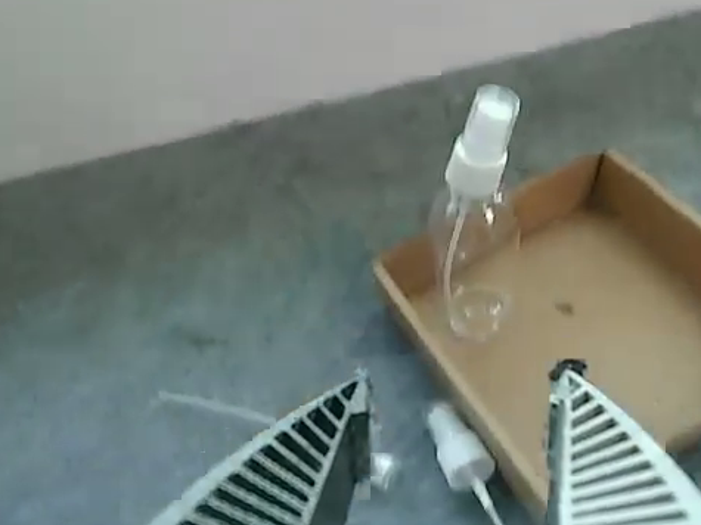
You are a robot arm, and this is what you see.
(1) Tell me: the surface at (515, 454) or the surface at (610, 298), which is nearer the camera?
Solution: the surface at (515, 454)
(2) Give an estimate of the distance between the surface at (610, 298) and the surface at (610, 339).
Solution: 2.7 centimetres
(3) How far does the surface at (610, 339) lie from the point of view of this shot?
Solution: 33.6 centimetres
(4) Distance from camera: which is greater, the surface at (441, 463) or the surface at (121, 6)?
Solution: the surface at (121, 6)
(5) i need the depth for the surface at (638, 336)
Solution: 33.4 centimetres
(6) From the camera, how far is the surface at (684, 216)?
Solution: 33.0 centimetres
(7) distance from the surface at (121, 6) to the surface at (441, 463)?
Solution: 34.1 centimetres
